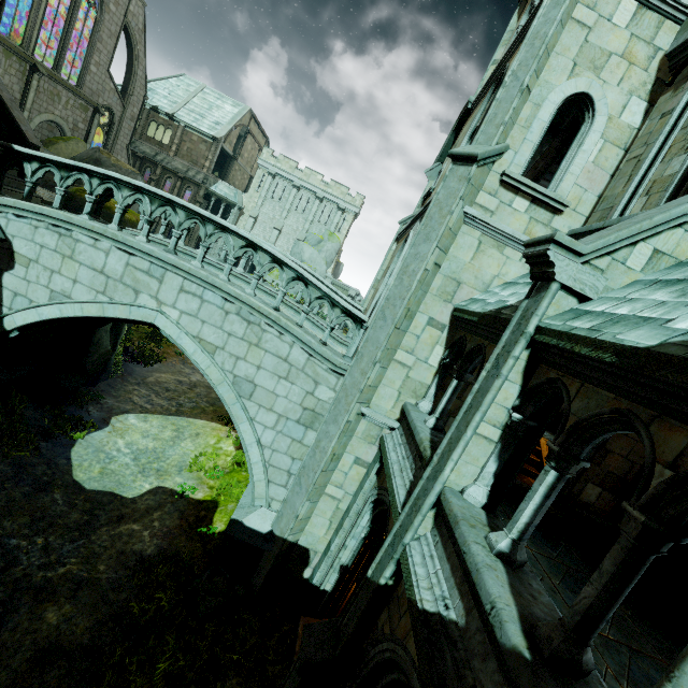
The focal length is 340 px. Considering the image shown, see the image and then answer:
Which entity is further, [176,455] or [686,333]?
[176,455]

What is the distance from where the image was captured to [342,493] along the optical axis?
325 inches

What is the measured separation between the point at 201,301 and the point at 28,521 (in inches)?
259

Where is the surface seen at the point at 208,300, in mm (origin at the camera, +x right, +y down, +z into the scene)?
(-3093, -990, 7824)

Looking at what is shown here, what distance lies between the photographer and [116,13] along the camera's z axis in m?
27.2

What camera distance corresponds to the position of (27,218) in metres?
7.61

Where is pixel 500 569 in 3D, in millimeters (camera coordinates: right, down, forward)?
(1486, 2139, 3268)

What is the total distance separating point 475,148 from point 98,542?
12226mm

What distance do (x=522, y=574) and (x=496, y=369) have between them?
2.18 metres

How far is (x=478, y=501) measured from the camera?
4285 millimetres

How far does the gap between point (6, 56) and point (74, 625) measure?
3220 cm

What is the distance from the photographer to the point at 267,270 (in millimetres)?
7891

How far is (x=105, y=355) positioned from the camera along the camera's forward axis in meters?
12.1

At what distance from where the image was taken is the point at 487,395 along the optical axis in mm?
4195

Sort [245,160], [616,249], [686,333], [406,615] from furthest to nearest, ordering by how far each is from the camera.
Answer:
1. [245,160]
2. [406,615]
3. [616,249]
4. [686,333]

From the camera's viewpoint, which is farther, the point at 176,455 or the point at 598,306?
the point at 176,455

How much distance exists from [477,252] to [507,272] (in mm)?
784

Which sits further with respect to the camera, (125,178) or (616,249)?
(125,178)

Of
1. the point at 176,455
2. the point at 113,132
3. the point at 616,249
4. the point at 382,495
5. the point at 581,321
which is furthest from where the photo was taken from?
the point at 113,132

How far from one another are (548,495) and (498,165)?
6.33 m

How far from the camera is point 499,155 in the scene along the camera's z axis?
6.85 meters

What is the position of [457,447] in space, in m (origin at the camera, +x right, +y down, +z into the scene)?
(1.42, 1.30, 4.32)

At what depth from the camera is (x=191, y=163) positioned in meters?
40.8
